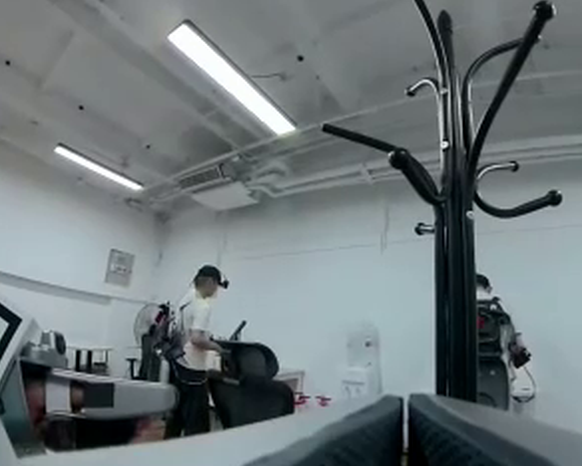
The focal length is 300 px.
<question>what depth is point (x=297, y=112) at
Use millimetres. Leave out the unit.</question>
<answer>3749</answer>
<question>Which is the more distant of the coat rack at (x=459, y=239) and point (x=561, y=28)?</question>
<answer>point (x=561, y=28)</answer>
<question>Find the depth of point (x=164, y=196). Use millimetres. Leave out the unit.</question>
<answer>4981</answer>
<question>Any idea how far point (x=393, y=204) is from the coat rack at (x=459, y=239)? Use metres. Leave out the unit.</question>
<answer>3.120</answer>
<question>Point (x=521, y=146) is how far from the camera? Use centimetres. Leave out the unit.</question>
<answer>204.4</answer>
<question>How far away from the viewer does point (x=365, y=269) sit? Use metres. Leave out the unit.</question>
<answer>3.212</answer>
